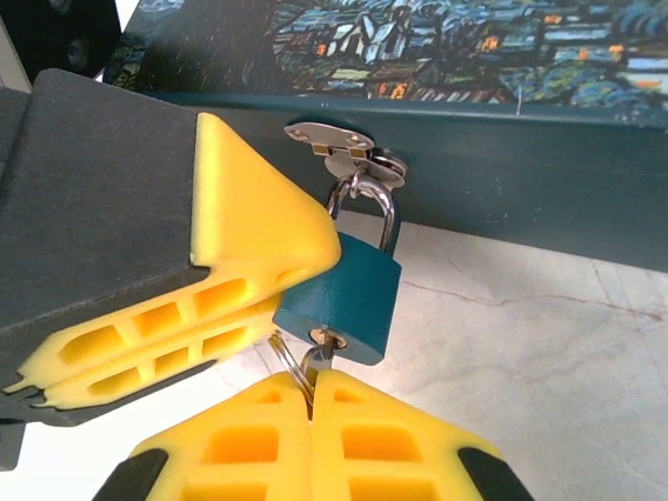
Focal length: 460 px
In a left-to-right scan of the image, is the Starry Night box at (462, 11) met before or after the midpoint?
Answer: After.
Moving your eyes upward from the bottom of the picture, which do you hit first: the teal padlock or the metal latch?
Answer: The teal padlock.
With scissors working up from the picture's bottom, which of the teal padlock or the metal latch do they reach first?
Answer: The teal padlock.
